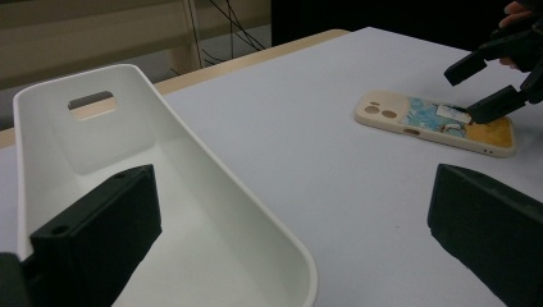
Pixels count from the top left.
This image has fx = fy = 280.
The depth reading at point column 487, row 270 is 7.0 cm.
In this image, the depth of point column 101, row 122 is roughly 27.5 cm.
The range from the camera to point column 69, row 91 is 25.1 cm.
